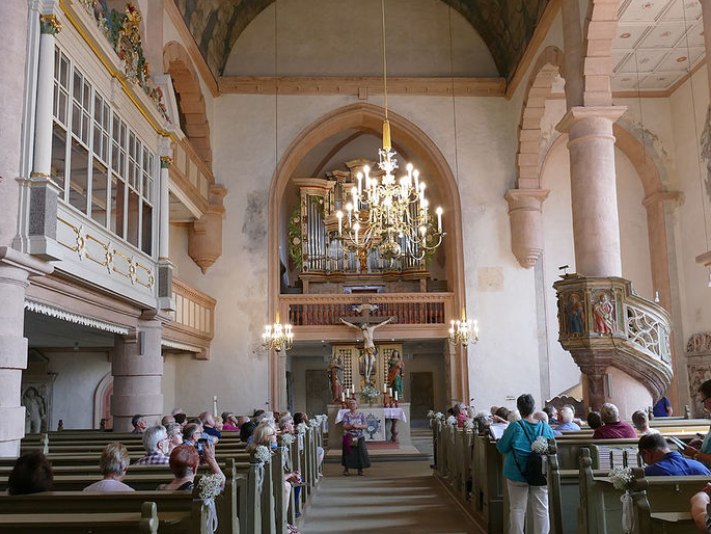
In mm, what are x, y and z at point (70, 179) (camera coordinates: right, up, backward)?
(-3306, 1012, -7911)

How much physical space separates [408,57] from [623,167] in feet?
22.3

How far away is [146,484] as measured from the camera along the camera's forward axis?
4.36 meters

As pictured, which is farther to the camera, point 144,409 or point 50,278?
point 144,409

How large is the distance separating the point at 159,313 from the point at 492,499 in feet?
19.6

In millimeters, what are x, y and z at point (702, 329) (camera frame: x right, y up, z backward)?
(8467, -1539, -16573)

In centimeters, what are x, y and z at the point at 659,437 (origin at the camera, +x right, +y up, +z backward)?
(179, -101, -396)

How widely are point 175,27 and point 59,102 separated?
7097 mm

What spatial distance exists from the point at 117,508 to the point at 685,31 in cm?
1613

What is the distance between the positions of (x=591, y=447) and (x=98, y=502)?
3.85 m

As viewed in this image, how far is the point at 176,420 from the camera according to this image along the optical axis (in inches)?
329

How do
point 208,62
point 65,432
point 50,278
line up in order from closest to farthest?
point 50,278 → point 65,432 → point 208,62

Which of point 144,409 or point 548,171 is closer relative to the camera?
point 144,409

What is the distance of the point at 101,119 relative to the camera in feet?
28.1

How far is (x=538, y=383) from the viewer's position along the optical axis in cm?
1650

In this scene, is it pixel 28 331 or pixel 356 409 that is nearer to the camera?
pixel 28 331

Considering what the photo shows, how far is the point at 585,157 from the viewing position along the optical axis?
10904 mm

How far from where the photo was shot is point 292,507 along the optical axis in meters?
7.07

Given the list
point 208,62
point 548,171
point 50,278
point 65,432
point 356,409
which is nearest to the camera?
point 50,278

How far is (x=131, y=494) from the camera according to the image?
351 cm

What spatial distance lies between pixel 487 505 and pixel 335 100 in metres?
13.0

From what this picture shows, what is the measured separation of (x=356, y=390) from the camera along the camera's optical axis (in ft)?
55.8

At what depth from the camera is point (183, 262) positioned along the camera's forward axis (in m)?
16.8
